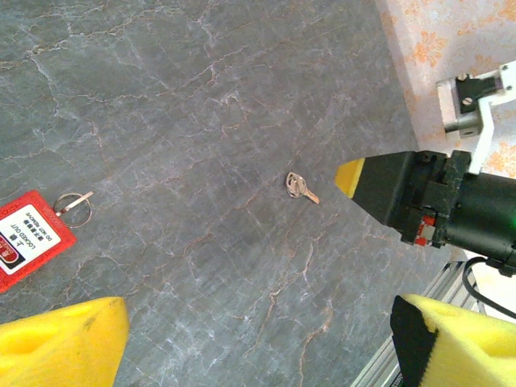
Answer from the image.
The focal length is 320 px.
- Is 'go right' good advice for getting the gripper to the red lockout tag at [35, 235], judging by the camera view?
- No.
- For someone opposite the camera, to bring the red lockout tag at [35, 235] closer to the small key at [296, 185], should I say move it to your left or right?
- Left.
